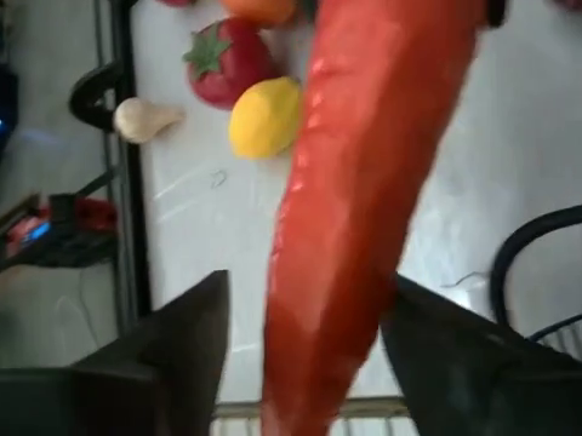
Depth estimate for the spot at pixel x=147, y=168, please. In millimetres, please.
Approximately 426 millimetres.

Could you estimate how far the spot at pixel x=238, y=409 is from the camera, in millimetres?
Approximately 160 millimetres.

Taking depth into account, what's the distance between the spot at pixel x=109, y=269 and the spot at pixel x=494, y=190, in millimetres?
Approximately 2010 millimetres.

Estimate depth: the spot at pixel x=9, y=108. In millimetres, please.
Approximately 2850 millimetres.

How far does the camera sit from the spot at pixel x=291, y=308, in millimetres?
Approximately 86 millimetres.

Less than 1300 millimetres from the camera: is that where the spot at pixel x=109, y=269 is? Return a boolean.
False

